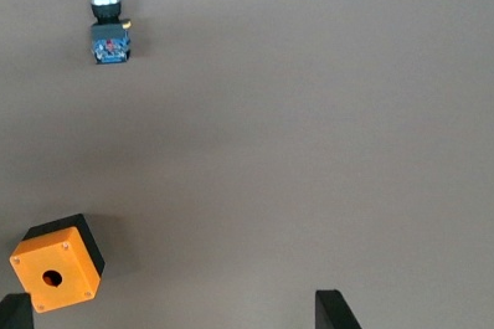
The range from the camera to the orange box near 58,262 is 52.3 centimetres.
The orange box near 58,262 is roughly 9.1 centimetres across.
